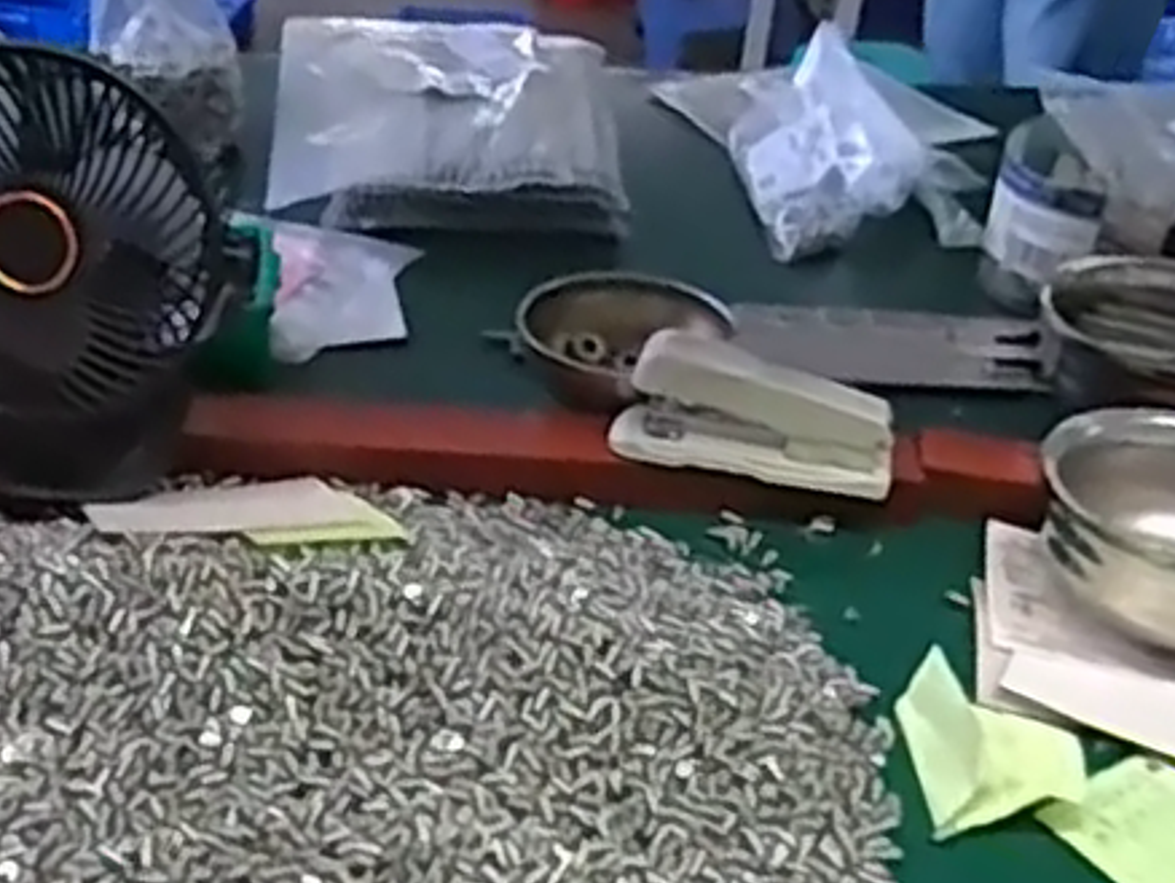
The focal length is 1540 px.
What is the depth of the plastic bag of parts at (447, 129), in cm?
107.7
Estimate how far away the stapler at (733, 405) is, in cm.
70.1
